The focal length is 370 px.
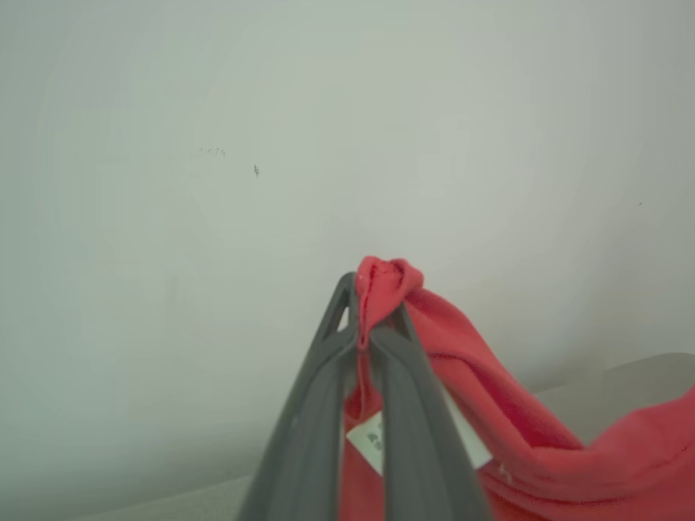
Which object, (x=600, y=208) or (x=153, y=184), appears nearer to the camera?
(x=153, y=184)

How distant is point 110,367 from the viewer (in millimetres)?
376

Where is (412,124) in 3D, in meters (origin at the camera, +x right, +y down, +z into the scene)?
(0.070, -0.144, 0.391)

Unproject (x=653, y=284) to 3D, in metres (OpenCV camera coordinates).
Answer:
(0.570, 0.044, 0.649)

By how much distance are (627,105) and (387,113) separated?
1.172 ft

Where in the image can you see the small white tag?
[371,440]

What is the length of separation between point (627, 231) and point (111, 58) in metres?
0.705

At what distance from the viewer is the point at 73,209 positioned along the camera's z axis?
319 mm

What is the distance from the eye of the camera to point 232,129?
13.32 inches

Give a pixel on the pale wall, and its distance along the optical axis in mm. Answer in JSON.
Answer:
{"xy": [176, 136], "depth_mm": 326}

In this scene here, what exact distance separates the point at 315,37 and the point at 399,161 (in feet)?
0.469

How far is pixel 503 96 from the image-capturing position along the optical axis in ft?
1.360

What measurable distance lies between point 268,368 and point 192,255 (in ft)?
0.539

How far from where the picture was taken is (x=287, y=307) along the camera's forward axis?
0.420 metres

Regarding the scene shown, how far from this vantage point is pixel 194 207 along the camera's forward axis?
1.150 ft

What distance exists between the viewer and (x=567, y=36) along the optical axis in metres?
0.415

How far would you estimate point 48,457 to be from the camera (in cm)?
38.5

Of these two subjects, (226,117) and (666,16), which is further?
(666,16)
